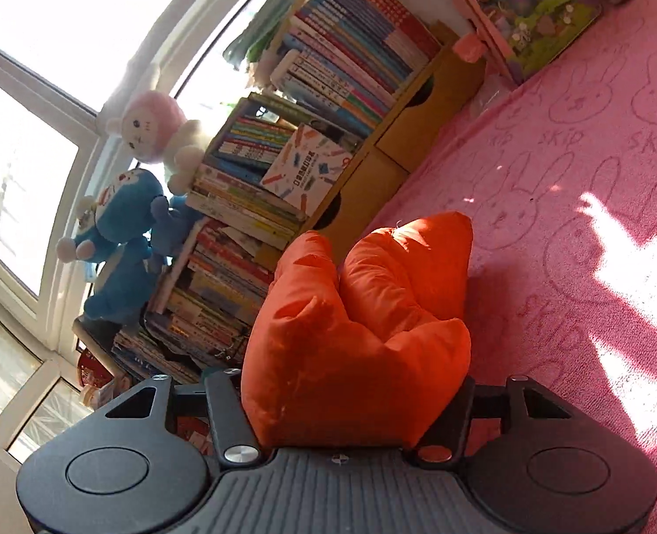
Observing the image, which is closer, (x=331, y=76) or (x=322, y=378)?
(x=322, y=378)

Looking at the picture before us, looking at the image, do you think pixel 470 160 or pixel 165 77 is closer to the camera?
pixel 470 160

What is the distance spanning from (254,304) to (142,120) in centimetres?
41.3

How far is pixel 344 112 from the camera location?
469 millimetres

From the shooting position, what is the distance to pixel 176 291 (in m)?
0.563

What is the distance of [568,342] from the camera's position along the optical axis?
0.401 feet

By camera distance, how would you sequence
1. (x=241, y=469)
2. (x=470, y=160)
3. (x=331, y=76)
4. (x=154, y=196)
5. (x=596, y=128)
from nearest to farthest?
(x=241, y=469) < (x=596, y=128) < (x=470, y=160) < (x=331, y=76) < (x=154, y=196)

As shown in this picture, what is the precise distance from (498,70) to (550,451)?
17.93 inches

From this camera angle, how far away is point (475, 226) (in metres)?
0.256

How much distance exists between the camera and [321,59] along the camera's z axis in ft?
1.434

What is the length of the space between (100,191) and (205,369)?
49.2cm

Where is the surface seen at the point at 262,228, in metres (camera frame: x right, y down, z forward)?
(-0.117, -0.069, 0.571)

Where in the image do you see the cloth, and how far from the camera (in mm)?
(573, 174), 172 mm

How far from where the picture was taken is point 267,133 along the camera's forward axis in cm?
52.0

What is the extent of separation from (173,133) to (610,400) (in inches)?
26.37

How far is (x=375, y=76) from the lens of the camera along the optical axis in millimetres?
461

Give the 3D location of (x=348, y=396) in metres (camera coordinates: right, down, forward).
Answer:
(0.004, 0.026, 0.062)

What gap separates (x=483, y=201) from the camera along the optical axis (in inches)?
10.36
